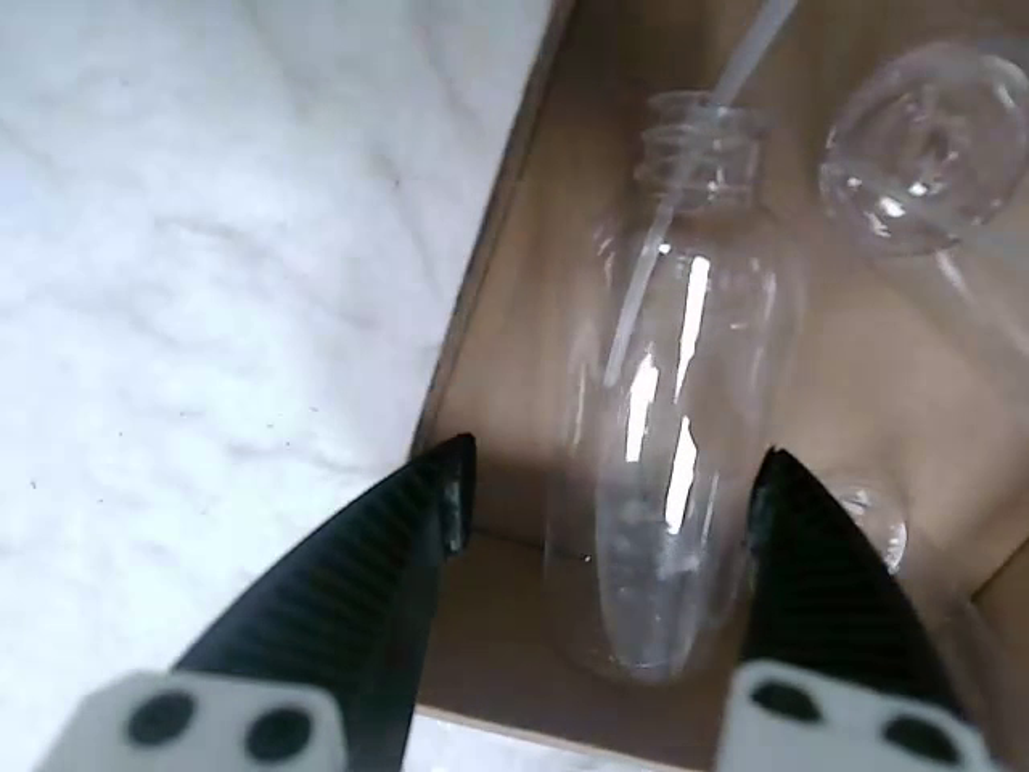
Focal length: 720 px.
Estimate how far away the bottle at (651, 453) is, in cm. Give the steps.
True size: about 12.5 cm
Endpoints: (604, 674), (726, 108)
Size in pixels = sqrt((726 - 604)^2 + (674 - 108)^2) = 579 px
Distance = focal length * true size / size in pixels = 720 * 12.5 / 579 = 15.5 cm
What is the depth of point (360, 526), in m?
0.113
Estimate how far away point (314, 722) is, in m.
0.074
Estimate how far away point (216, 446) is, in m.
0.177
